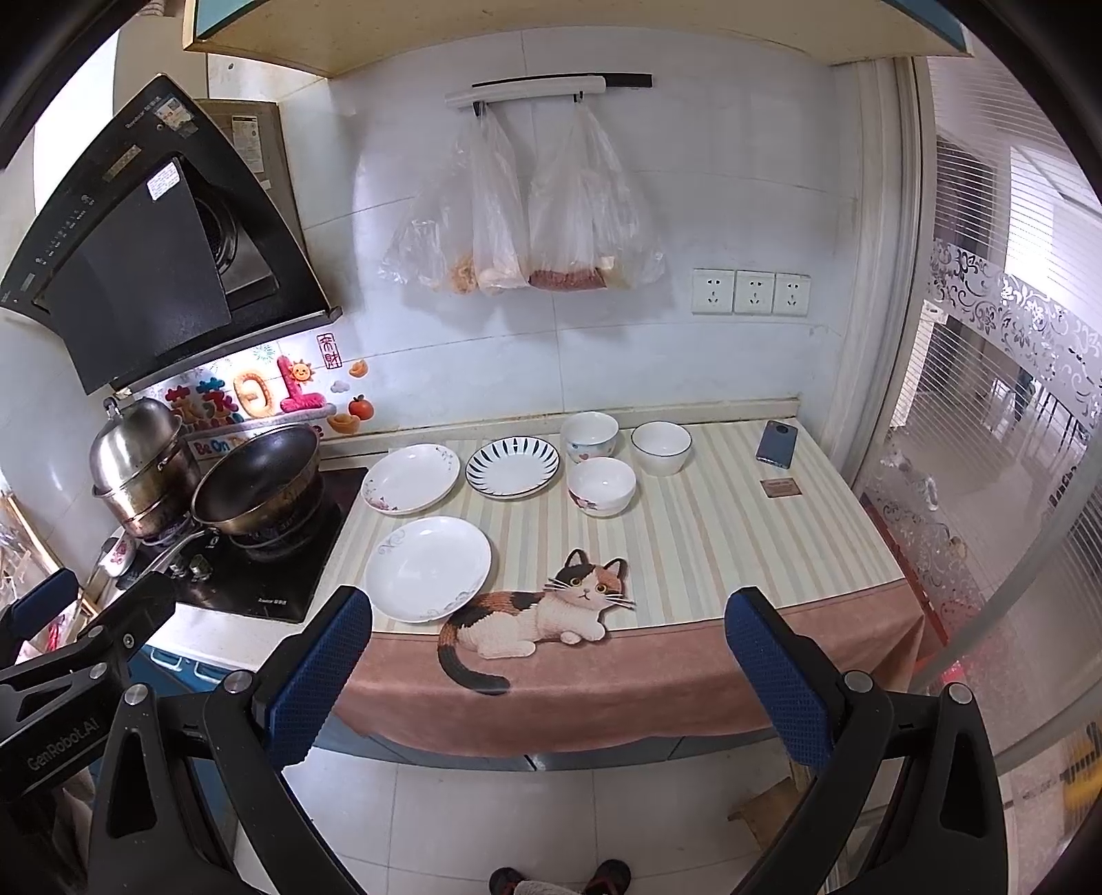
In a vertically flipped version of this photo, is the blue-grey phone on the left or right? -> Right.
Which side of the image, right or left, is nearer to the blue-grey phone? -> Right.
